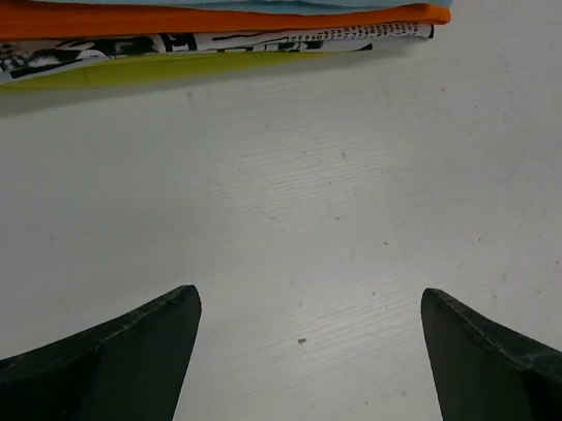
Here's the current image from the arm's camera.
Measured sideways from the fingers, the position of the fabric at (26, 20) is 13.7 cm to the left.
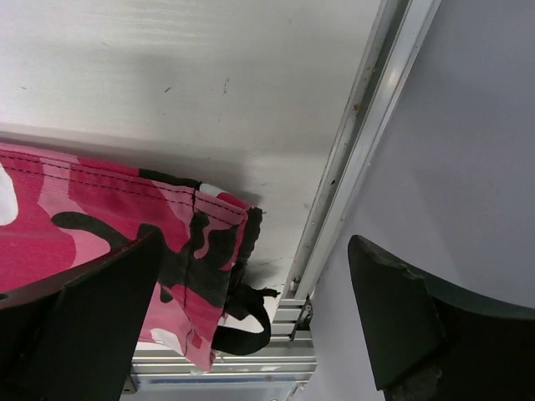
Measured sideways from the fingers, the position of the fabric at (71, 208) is 8.5 cm to the left.
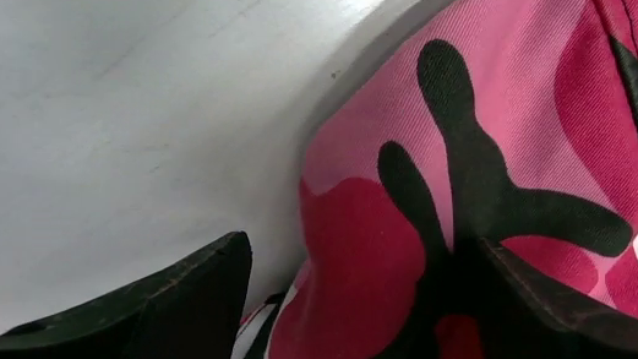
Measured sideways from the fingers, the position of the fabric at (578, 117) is 6.4 cm to the right.
